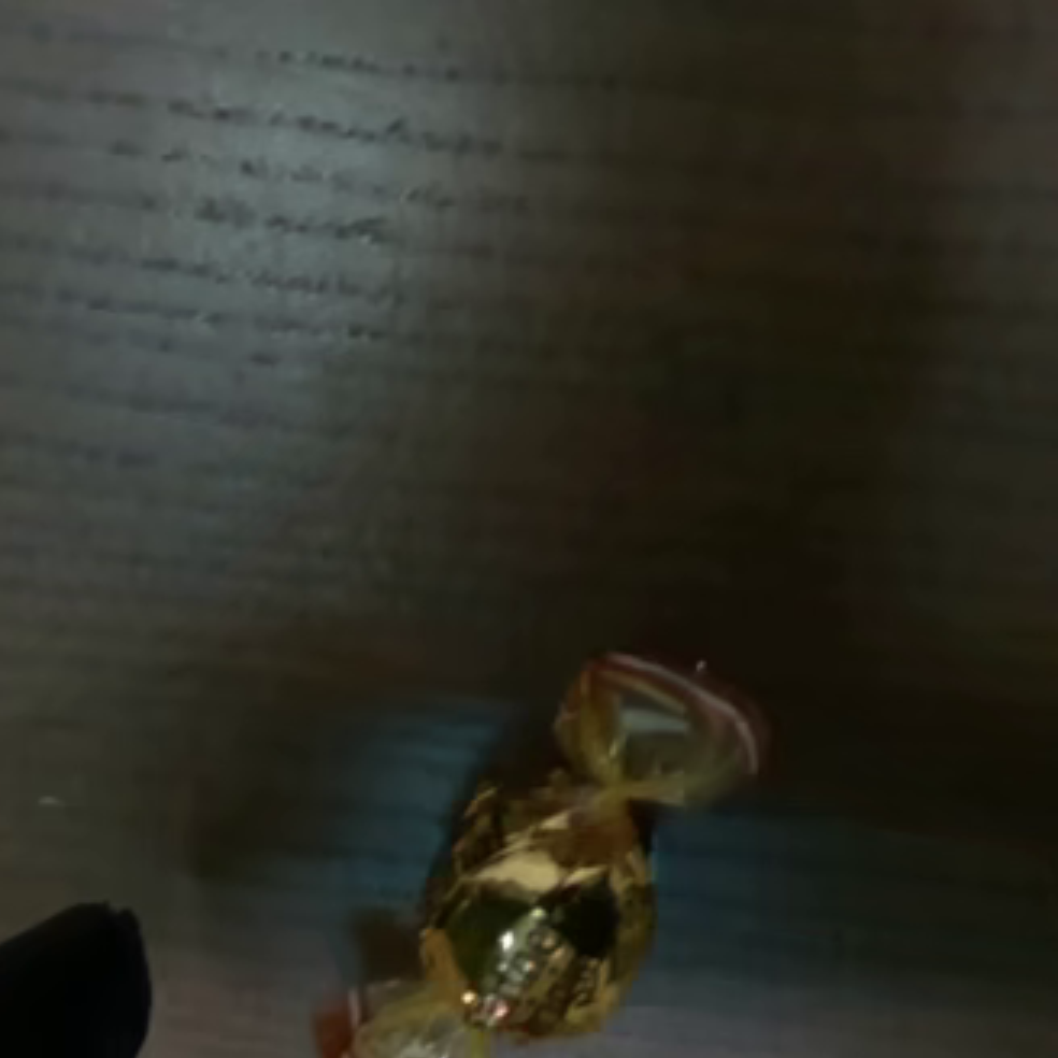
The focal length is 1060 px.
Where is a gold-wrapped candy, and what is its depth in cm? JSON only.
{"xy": [537, 937], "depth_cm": 9.4}
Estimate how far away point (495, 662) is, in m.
0.099
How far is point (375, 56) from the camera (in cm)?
8.3
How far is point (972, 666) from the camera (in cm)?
9.8
